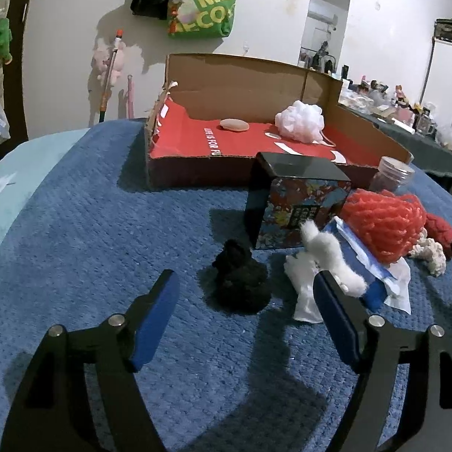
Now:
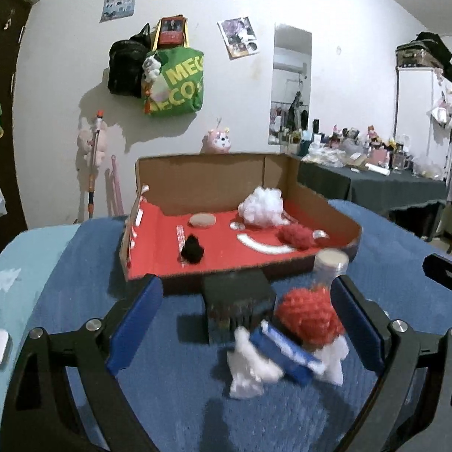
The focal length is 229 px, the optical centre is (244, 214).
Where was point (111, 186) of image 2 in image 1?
[125, 107]
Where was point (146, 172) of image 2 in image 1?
[177, 68]
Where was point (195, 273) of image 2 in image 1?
[237, 156]
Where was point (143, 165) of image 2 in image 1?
[174, 60]
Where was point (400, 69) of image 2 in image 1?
[437, 40]
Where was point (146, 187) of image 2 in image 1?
[174, 83]
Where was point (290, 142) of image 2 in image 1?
hidden
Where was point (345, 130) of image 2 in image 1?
[374, 82]
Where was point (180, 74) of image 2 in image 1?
out of view
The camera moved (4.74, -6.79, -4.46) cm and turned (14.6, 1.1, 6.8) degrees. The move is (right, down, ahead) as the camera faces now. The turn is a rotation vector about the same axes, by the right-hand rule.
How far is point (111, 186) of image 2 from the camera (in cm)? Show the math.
In image 1: (125, 107)
Lens distortion: too large to triangulate
Depth: about 121.6 cm
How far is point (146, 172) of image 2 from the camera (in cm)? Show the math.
In image 1: (177, 68)
Lens distortion: too large to triangulate
Depth: about 44.7 cm
